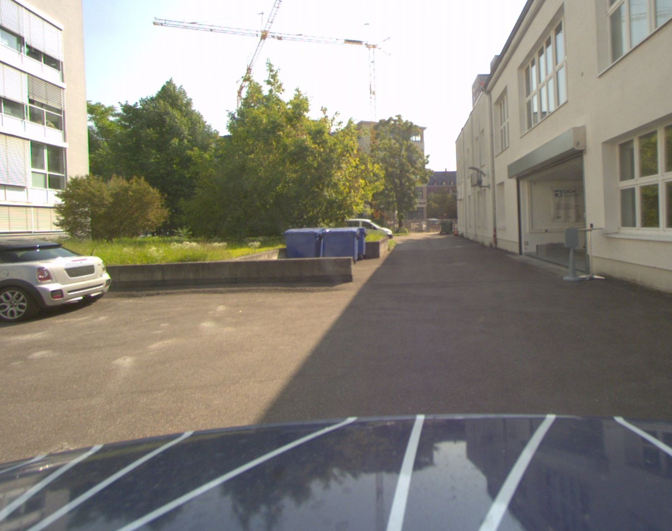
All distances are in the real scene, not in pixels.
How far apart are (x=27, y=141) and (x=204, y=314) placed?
18.1m

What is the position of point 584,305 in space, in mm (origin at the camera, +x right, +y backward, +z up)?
(4415, -6190, -746)

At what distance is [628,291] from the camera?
22.2 ft

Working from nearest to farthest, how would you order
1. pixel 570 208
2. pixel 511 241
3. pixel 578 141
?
pixel 578 141
pixel 570 208
pixel 511 241

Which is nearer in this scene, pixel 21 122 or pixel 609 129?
pixel 609 129

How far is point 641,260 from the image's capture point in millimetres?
6261

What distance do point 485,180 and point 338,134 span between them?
8660mm

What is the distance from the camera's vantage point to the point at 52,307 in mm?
8021

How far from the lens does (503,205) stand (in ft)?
60.1

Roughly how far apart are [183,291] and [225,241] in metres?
8.92

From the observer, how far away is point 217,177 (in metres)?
18.7

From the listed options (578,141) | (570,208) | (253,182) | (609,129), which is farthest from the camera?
(253,182)

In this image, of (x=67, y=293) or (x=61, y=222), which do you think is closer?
(x=67, y=293)

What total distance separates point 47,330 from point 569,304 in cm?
904

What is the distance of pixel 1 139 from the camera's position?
765 inches

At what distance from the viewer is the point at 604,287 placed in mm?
7291

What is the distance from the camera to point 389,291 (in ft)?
28.7

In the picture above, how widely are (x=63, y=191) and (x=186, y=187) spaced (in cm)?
1074

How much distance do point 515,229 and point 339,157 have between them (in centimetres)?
882

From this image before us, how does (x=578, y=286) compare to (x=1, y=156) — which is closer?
(x=578, y=286)

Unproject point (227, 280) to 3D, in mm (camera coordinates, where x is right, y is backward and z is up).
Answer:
(-2347, -9785, -297)

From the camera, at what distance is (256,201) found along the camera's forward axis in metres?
18.2

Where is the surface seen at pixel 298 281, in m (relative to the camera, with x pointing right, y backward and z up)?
(-0.76, -9.44, -0.33)
